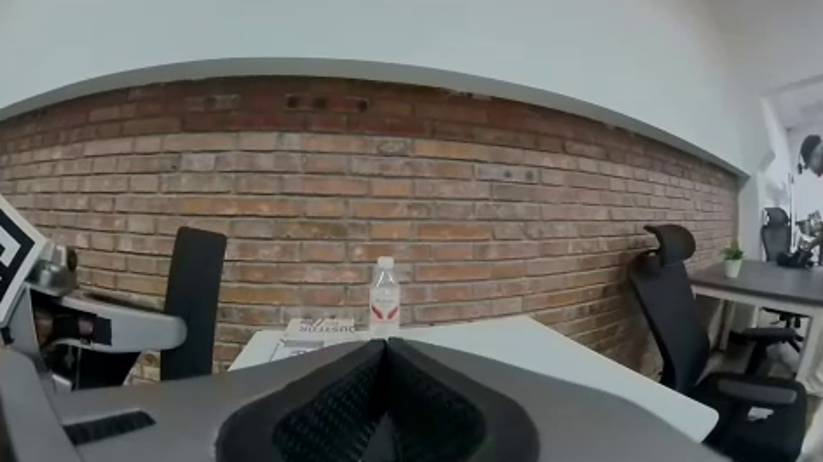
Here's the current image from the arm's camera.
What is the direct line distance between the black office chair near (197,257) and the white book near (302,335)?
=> roughly 17.3 inches
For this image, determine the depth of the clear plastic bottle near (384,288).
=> roughly 20.5 inches
